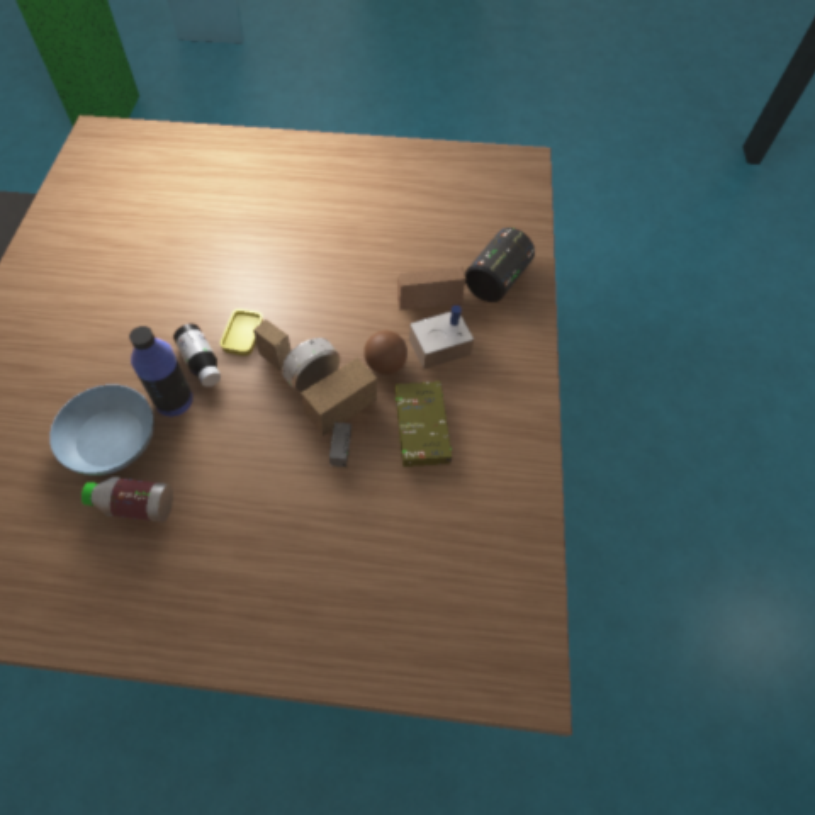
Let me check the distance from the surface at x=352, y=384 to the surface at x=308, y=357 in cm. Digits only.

7.3

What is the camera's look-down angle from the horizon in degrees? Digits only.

59

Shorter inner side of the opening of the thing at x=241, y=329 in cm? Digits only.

4.4

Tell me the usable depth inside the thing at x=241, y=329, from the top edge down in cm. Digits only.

1.1

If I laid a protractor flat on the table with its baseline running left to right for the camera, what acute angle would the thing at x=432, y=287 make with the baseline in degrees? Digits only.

10

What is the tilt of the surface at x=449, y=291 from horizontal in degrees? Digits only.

90

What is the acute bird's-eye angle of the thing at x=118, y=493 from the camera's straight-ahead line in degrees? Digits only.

88

